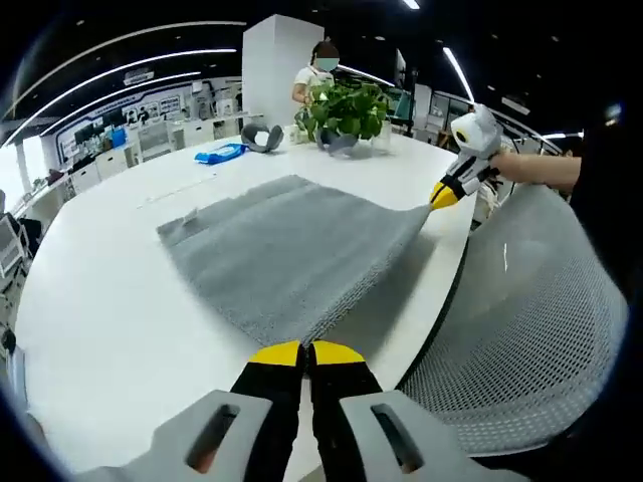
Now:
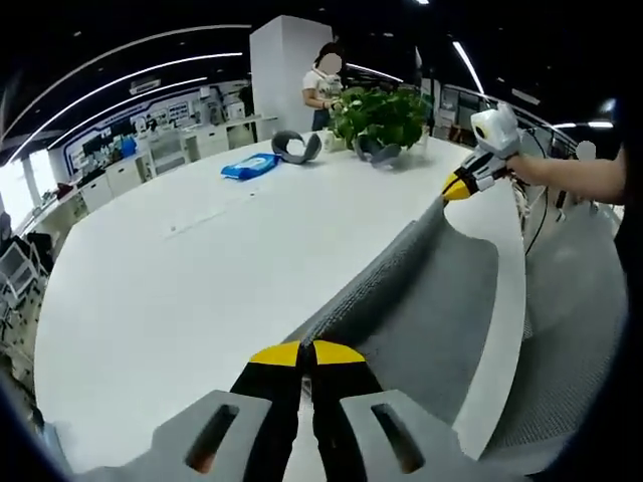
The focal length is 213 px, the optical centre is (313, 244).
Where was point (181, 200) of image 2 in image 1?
[158, 179]
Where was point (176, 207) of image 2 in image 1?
[153, 184]
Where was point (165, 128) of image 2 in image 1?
[155, 120]
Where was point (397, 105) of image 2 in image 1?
[356, 100]
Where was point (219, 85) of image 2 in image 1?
[211, 81]
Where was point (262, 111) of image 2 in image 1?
[249, 109]
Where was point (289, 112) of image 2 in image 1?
[275, 111]
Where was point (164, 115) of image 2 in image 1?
[155, 108]
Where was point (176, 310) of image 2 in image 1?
[136, 249]
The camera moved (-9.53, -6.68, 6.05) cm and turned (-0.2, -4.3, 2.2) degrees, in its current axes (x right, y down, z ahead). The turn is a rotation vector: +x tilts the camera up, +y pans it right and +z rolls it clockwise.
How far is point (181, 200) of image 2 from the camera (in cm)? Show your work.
Match in image 1: (158, 179)
Lens distortion: too large to triangulate
Estimated depth ≈ 48.6 cm
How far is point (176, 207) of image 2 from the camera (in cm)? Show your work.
Match in image 1: (153, 184)
Lens distortion: too large to triangulate
Estimated depth ≈ 45.7 cm
